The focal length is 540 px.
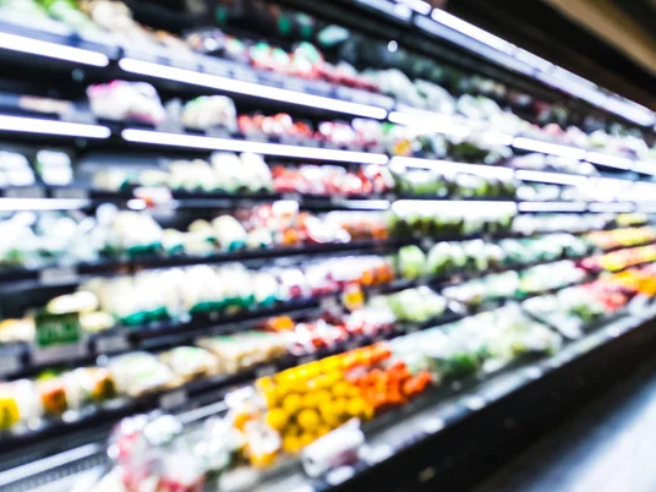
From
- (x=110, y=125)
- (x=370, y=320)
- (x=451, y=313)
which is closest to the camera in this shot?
(x=110, y=125)

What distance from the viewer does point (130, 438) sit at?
1710 millimetres

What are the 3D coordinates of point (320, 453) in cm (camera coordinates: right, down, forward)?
(-3, 78, 202)

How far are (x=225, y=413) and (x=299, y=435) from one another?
12.3 inches

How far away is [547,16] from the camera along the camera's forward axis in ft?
10.1

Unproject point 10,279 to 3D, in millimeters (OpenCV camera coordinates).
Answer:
(-842, 89, 1418)

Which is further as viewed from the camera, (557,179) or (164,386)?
(557,179)

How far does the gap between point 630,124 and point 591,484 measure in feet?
11.8

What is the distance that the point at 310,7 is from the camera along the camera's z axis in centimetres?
213

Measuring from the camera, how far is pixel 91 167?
69.5 inches

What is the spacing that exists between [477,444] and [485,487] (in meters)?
0.19

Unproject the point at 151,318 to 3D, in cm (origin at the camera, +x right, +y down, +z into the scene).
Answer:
(-57, 24, 174)

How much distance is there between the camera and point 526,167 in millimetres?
3696

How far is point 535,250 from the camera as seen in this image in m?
3.89

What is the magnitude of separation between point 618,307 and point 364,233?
10.7ft

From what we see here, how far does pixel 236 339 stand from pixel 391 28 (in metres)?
1.51

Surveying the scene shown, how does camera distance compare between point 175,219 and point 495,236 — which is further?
point 495,236

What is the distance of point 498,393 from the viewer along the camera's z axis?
2.88m

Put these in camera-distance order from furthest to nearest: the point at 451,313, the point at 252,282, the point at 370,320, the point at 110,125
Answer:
the point at 451,313
the point at 370,320
the point at 252,282
the point at 110,125

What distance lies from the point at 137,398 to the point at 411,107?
1.84 m

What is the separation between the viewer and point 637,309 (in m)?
5.02

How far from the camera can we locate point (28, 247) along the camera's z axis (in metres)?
1.53

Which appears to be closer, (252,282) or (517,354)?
(252,282)
